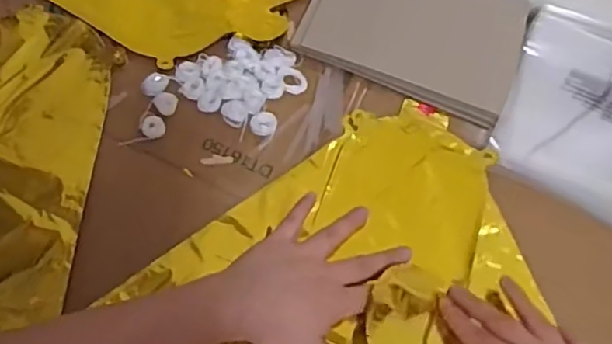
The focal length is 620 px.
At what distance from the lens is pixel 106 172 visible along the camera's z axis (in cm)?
49.3

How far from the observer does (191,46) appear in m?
0.574

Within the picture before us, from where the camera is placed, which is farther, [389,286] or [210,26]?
[210,26]

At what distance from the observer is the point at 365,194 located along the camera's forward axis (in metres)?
0.540

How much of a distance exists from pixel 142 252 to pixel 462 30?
0.401 metres

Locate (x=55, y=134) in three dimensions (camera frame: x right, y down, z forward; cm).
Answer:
(-21.1, -3.1, 49.8)

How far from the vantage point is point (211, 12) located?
0.608 meters

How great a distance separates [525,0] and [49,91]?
49.4 centimetres

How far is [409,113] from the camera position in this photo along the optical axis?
0.591 meters

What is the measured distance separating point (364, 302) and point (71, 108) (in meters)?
0.287

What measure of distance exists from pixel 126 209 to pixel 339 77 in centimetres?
23.9

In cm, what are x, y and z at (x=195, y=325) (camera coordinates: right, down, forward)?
(-7.4, 10.2, 41.3)

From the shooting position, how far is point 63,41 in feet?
1.766

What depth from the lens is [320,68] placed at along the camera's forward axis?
1.951ft

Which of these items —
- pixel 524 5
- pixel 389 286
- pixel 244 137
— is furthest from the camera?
pixel 524 5

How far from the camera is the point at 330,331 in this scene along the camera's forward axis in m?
0.478

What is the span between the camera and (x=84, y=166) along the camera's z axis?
0.487 metres

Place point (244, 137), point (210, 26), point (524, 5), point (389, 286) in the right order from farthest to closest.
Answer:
point (524, 5) > point (210, 26) > point (244, 137) > point (389, 286)

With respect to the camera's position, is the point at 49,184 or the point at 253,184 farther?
the point at 253,184

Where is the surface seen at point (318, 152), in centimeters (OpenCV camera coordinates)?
(0.8, -1.7, 55.0)

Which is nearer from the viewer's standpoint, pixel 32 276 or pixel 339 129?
pixel 32 276

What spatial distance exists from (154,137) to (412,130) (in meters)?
0.227

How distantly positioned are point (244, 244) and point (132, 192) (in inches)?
3.90
